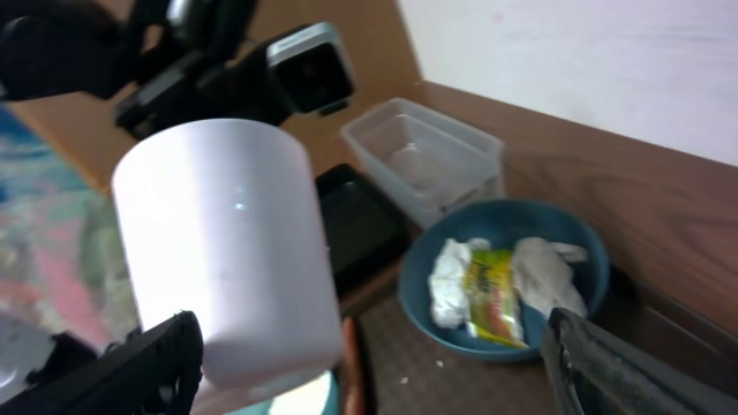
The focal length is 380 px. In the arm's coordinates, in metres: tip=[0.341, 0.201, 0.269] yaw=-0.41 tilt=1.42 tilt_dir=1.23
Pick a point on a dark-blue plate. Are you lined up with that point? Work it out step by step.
Dark-blue plate: at (593, 284)
Spot straight below the gripper: below the picture
Offset right in the picture ≈ 0.121 m
Offset up in the picture ≈ 0.181 m
Picture right, in the arm's axes = (cos(yaw), sin(yaw)) = (cos(-0.41), sin(-0.41)) = (0.917, -0.399)
Picture up, in the arm's axes = (-sin(yaw), cos(yaw)) = (0.399, 0.917)
Move = offset right × picture right + offset up × picture up = 0.121 × (0.917, -0.399) + 0.181 × (0.399, 0.917) = (0.183, 0.118) m
New position = tip + move = (0.341, 0.201) + (0.183, 0.118) = (0.524, 0.319) m
Length of the move = √(0.183² + 0.118²) = 0.218 m
Lined up (within 0.02 m)? 0.218 ≥ 0.02, so no
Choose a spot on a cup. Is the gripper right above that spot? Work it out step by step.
Cup: at (225, 248)
Spot straight below the gripper: below the picture
Offset right in the picture ≈ -0.041 m
Offset up in the picture ≈ 0.034 m
Picture right, in the arm's axes = (cos(yaw), sin(yaw)) = (cos(-0.41), sin(-0.41)) = (0.917, -0.399)
Picture up, in the arm's axes = (-sin(yaw), cos(yaw)) = (0.399, 0.917)
Move = offset right × picture right + offset up × picture up = -0.041 × (0.917, -0.399) + 0.034 × (0.399, 0.917) = (-0.024, 0.048) m
New position = tip + move = (0.341, 0.201) + (-0.024, 0.048) = (0.317, 0.249) m
Length of the move = √((-0.024)² + 0.048²) = 0.054 m
Lined up (within 0.02 m)? 0.054 ≥ 0.02, so no
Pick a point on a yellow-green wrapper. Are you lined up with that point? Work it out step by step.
Yellow-green wrapper: at (490, 295)
Spot straight below the gripper: below the picture
Offset right in the picture ≈ 0.032 m
Offset up in the picture ≈ 0.213 m
Picture right, in the arm's axes = (cos(yaw), sin(yaw)) = (cos(-0.41), sin(-0.41)) = (0.917, -0.399)
Picture up, in the arm's axes = (-sin(yaw), cos(yaw)) = (0.399, 0.917)
Move = offset right × picture right + offset up × picture up = 0.032 × (0.917, -0.399) + 0.213 × (0.399, 0.917) = (0.114, 0.183) m
New position = tip + move = (0.341, 0.201) + (0.114, 0.183) = (0.455, 0.384) m
Length of the move = √(0.114² + 0.183²) = 0.216 m
Lined up (within 0.02 m)? 0.216 ≥ 0.02, so no
